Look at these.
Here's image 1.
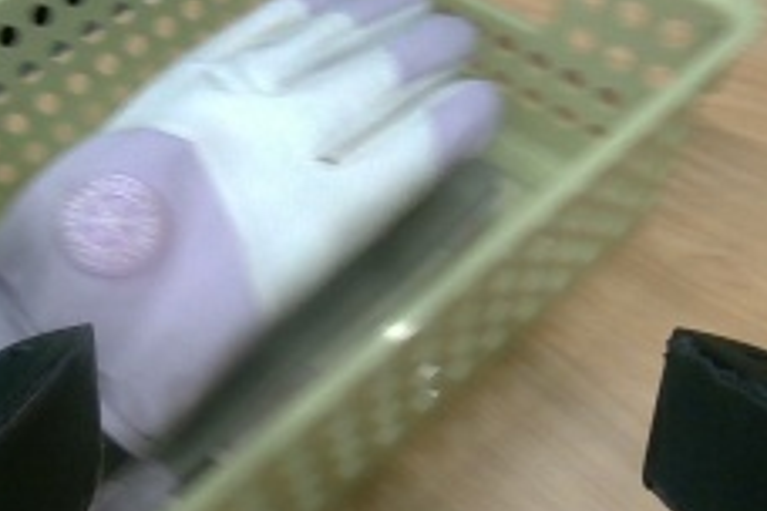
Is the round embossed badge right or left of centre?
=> Left
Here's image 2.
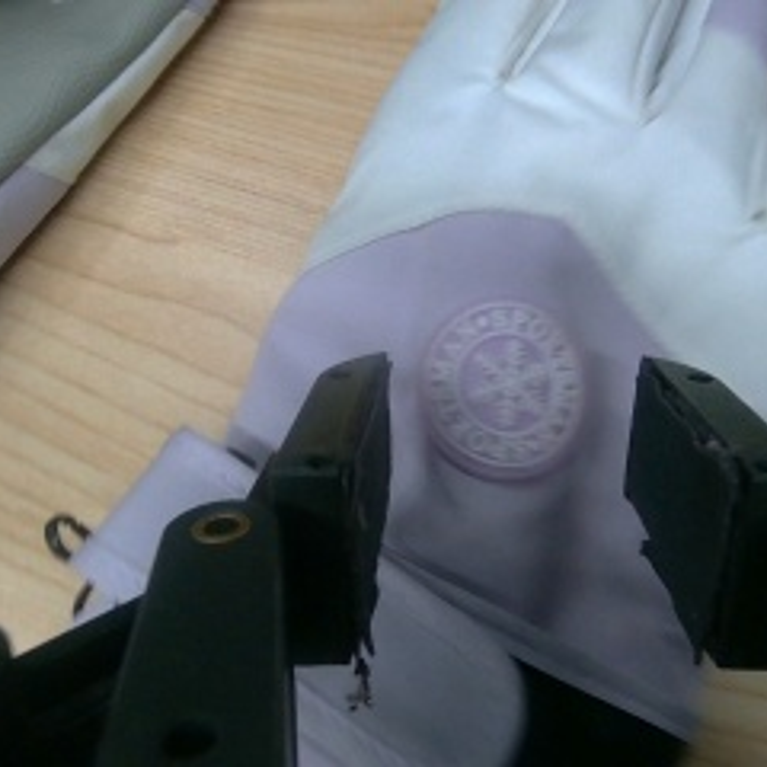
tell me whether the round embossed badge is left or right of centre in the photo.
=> Right
